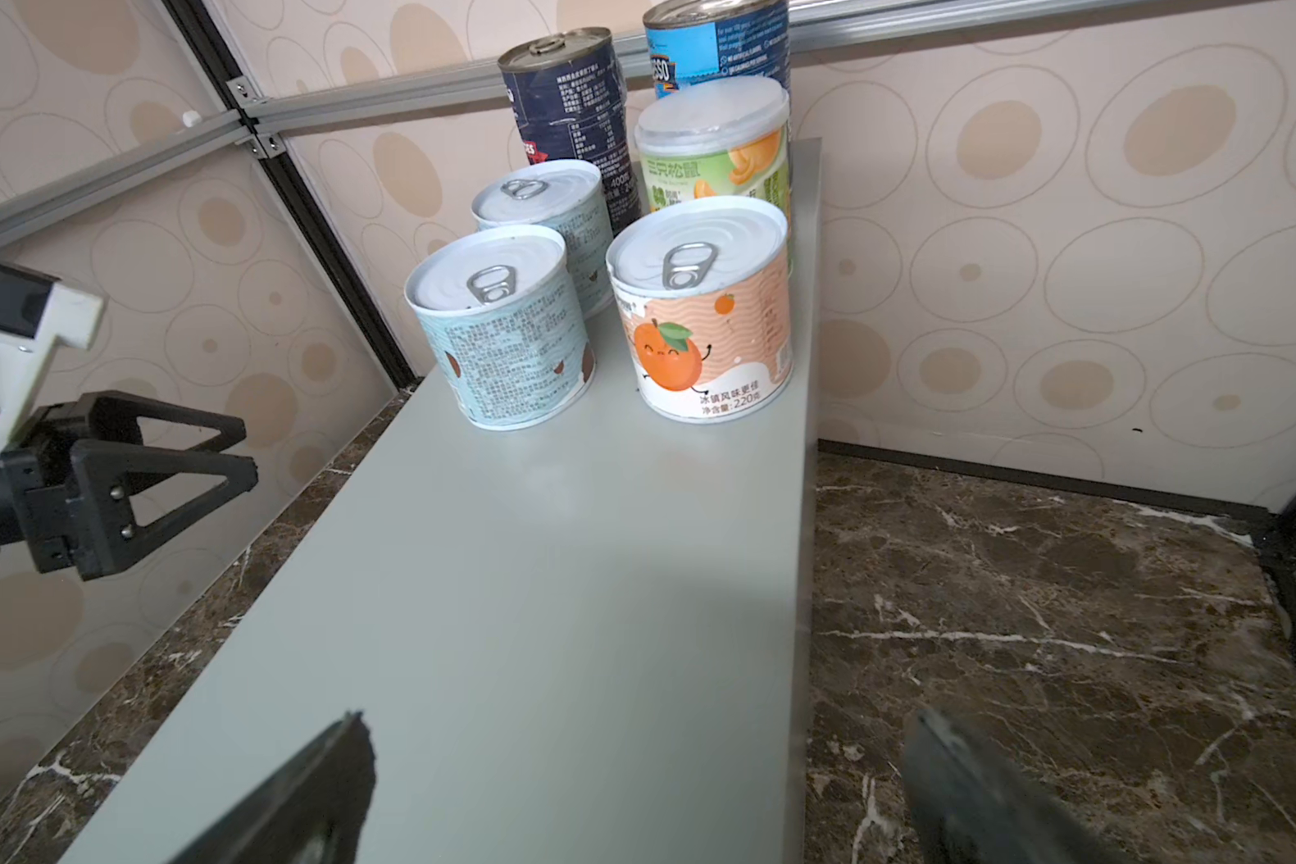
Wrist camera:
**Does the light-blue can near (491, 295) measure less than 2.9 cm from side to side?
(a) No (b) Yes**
(a) No

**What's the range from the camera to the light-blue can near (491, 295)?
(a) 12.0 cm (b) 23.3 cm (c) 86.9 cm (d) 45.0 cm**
(b) 23.3 cm

